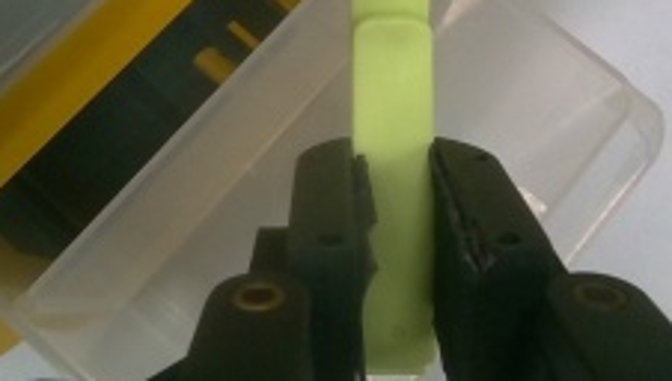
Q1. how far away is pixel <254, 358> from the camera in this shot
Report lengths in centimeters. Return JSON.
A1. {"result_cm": 6.3}

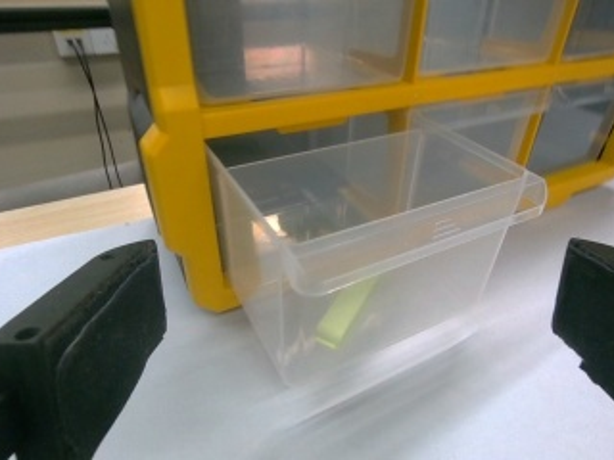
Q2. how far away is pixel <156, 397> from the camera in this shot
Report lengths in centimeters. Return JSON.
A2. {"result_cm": 19.9}

